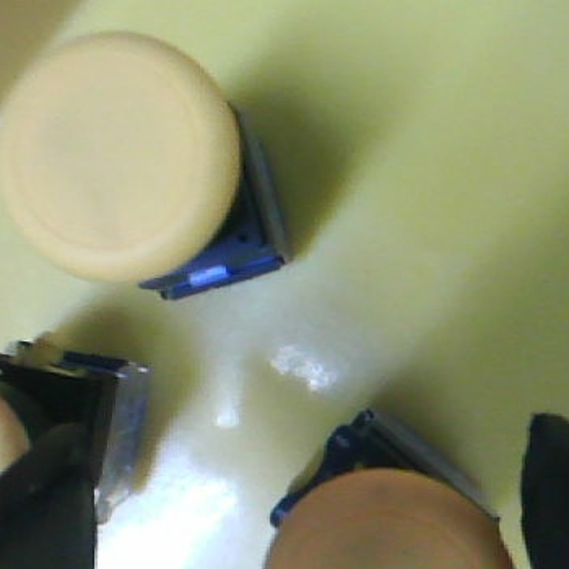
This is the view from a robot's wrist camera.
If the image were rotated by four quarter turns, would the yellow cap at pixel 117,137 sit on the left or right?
left
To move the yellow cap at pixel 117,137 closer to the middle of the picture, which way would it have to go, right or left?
right
